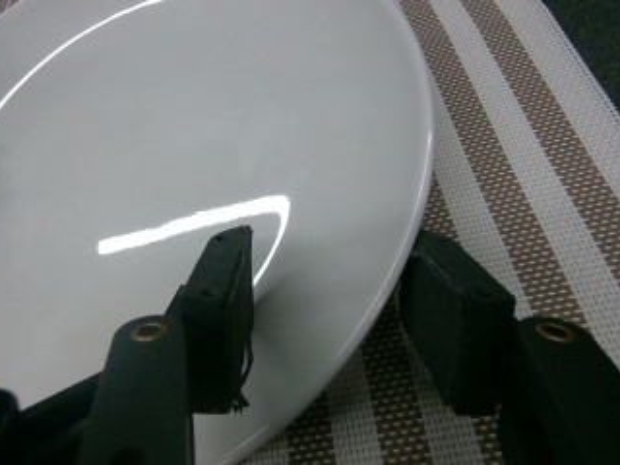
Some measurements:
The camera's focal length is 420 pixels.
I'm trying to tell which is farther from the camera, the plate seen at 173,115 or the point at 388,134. The plate seen at 173,115.
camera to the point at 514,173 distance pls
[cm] 13.3 centimeters.
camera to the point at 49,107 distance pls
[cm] 16.9 centimeters.
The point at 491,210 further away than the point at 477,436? Yes.
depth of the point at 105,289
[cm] 11.4 centimeters.
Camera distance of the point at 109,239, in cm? 12.7 centimeters.
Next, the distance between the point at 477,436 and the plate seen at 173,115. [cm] 13.7 centimeters.
